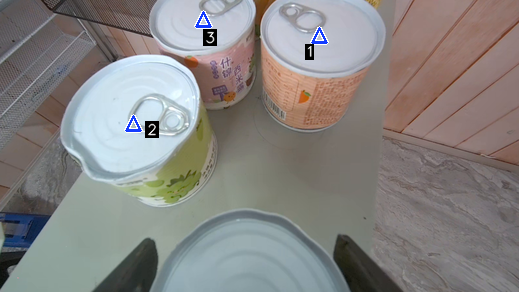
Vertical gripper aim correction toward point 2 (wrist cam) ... up
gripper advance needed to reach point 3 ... 0.106 m
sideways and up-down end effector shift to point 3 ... 0.024 m to the left, 0.081 m up
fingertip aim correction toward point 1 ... 0.051 m to the right, 0.073 m up
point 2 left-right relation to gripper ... left
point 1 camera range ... 0.137 m
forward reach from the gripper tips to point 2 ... 0.044 m
